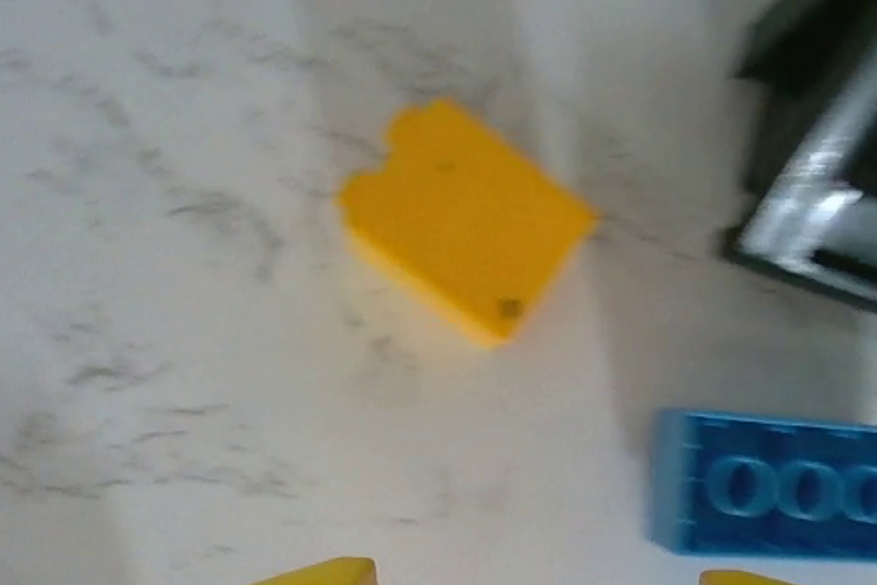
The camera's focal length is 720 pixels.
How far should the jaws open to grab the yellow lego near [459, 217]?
3.7 cm
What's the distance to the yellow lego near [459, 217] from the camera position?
13.6 cm
